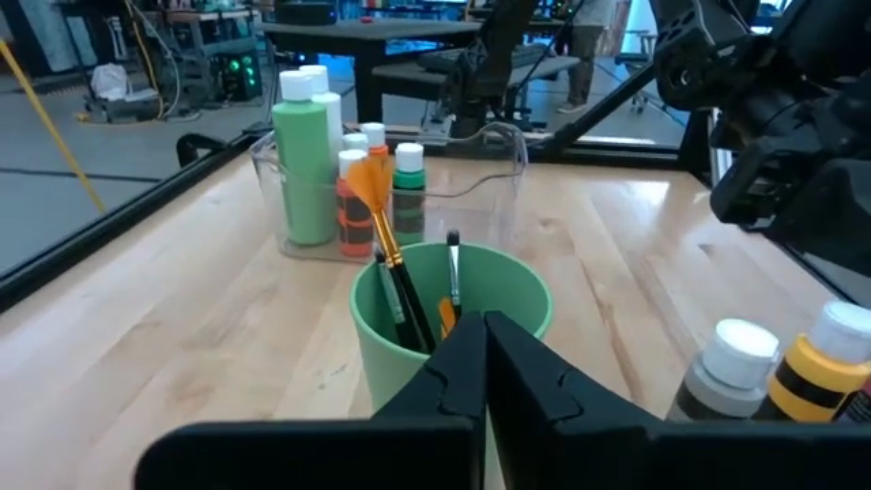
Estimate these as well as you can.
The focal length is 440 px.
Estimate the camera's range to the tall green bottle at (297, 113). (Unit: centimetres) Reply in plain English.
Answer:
Maybe 39.4 cm.
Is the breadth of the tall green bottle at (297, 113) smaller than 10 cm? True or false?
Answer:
True
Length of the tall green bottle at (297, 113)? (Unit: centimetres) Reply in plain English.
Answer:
It measures roughly 16.1 cm.
